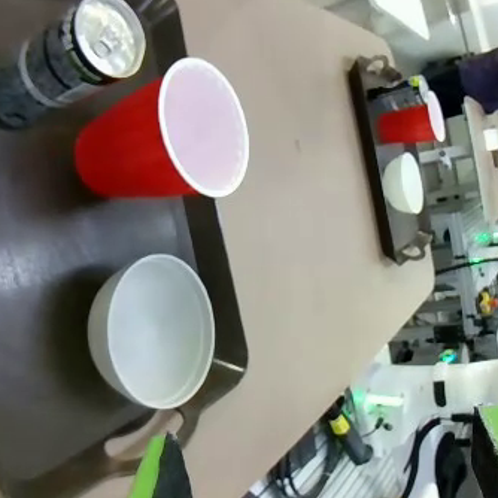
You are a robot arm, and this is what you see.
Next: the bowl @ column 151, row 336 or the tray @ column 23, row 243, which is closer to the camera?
the tray
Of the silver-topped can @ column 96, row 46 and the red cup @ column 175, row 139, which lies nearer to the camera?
the silver-topped can
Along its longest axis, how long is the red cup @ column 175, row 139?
120 mm
